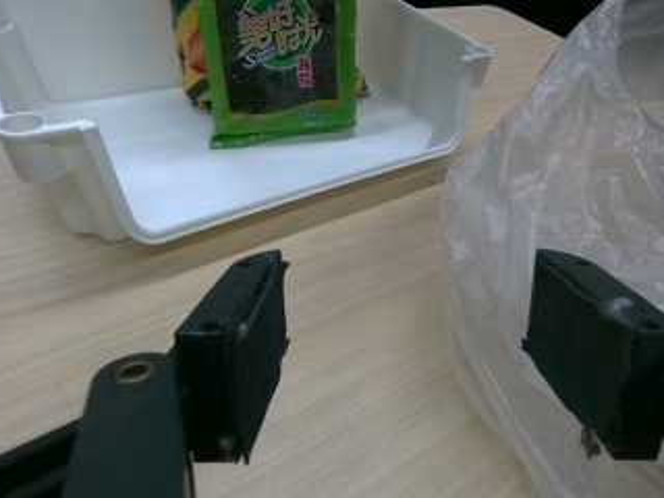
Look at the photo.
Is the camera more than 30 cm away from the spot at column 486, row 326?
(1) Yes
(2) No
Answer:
2
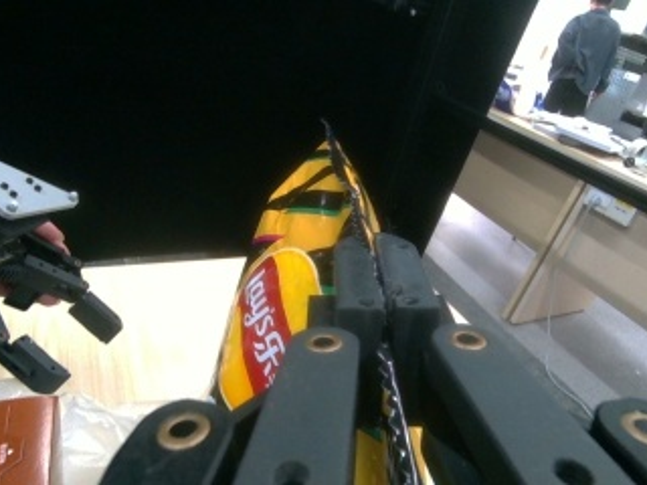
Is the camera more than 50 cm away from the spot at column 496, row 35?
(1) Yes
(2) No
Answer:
1
